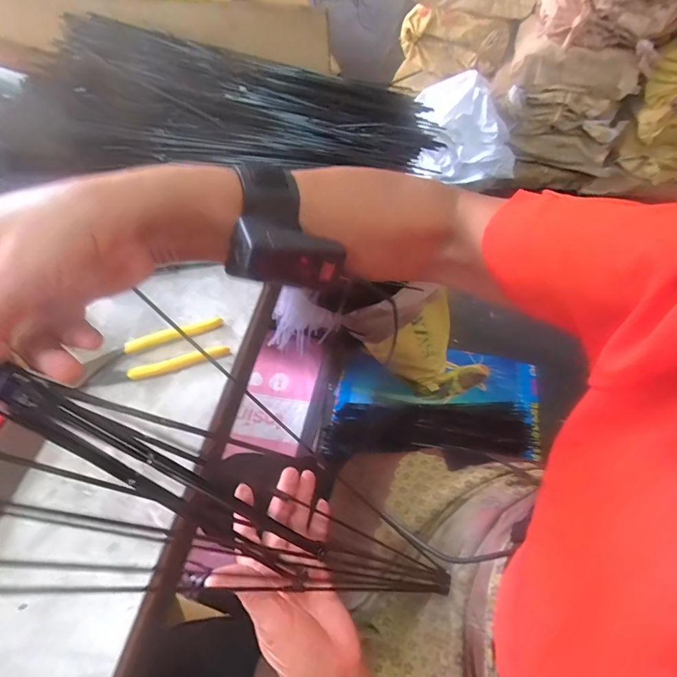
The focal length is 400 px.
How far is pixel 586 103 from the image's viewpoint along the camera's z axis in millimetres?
1497

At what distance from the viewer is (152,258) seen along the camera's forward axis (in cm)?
23.4

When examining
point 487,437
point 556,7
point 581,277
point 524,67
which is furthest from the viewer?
point 524,67

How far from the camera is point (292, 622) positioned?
28.6 centimetres

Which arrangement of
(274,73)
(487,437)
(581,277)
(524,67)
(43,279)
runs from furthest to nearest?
(524,67), (487,437), (274,73), (581,277), (43,279)

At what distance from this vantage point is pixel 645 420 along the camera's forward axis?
20.7 centimetres

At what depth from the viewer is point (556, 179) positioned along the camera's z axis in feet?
5.64

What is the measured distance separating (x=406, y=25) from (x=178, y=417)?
2024 mm

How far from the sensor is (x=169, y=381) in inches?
16.85

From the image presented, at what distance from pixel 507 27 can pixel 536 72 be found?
0.31 m

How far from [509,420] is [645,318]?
3.407ft

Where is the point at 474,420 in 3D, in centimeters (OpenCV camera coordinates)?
(38.8, 23.4, 115.2)

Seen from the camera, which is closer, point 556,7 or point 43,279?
point 43,279

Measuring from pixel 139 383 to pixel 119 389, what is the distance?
21 mm

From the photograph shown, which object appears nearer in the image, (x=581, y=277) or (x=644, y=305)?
(x=644, y=305)

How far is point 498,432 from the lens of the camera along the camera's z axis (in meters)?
1.13

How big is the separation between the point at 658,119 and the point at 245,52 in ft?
4.93

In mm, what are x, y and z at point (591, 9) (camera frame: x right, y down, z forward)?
(817, -1060, 1304)

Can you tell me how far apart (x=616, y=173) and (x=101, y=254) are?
6.639 feet

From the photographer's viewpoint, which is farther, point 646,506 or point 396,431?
point 396,431

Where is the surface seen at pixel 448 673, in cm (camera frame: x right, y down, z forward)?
(9.9, 30.4, 36.7)

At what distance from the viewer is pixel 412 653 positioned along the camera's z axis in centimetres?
41.3

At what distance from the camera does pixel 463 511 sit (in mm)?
461
